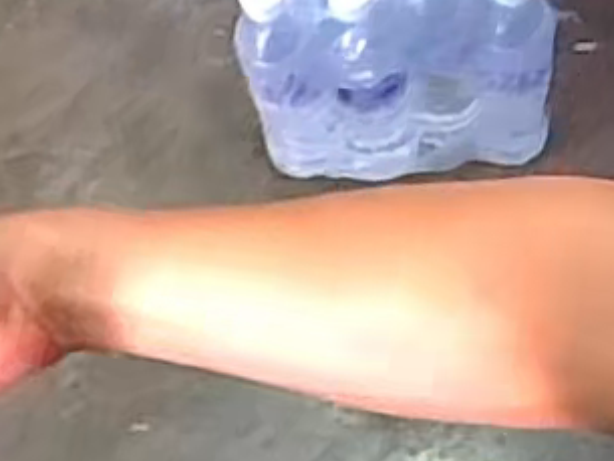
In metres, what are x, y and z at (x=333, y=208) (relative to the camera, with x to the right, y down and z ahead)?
(0.010, -0.008, 0.450)

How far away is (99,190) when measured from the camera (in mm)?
1085

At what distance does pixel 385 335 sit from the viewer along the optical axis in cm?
43.0

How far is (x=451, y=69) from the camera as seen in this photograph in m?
0.892

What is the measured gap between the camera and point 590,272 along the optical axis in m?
0.389

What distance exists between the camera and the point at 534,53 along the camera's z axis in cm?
89.1

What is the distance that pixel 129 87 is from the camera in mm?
1105

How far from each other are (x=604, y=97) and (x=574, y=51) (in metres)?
0.054

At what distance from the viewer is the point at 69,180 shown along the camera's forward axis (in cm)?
109.3

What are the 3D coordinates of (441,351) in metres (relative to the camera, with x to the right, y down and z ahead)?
(0.047, 0.042, 0.417)

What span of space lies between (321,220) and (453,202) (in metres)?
0.052

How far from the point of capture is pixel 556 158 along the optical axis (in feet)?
3.396

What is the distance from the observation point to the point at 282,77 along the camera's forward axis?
3.019ft

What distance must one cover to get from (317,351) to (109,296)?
8.6cm

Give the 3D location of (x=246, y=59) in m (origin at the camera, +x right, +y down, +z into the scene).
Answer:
(-0.046, -0.131, 0.930)

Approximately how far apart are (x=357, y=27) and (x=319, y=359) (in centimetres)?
45.9

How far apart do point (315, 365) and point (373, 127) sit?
0.558 metres
